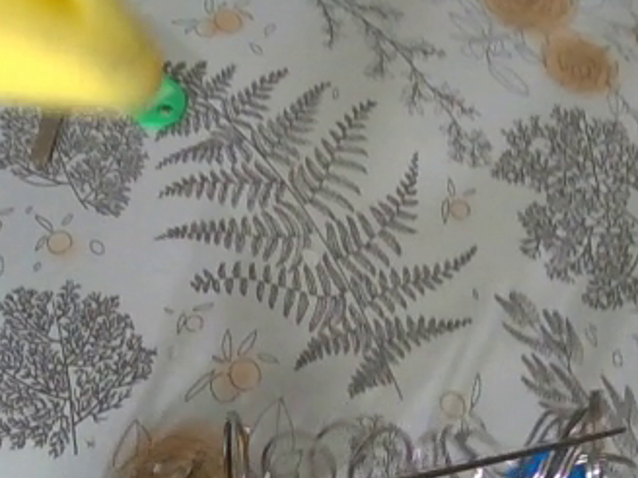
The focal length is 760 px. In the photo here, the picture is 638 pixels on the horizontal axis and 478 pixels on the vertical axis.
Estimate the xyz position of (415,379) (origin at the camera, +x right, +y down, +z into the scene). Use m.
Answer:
(0.030, 0.045, 0.250)

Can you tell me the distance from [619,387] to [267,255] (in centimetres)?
12.2

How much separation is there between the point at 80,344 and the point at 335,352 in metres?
0.084

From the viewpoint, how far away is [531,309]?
0.266 meters

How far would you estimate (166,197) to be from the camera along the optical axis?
27.5 centimetres

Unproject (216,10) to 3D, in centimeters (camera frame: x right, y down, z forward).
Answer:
(-4.4, -9.7, 32.2)

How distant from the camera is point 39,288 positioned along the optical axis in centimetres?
25.2

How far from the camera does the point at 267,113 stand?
0.976ft

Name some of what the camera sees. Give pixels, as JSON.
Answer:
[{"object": "green-headed key", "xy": [164, 102]}]

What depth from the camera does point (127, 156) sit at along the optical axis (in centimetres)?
28.2

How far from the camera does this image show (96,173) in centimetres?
27.7

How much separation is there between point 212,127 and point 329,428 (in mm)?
124

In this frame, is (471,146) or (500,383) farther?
(471,146)

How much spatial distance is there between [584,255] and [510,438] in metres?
0.074

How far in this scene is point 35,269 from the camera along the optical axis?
25.5 centimetres

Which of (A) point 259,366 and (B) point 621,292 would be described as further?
(B) point 621,292

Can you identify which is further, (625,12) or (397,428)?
(625,12)

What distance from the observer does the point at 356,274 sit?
266 mm
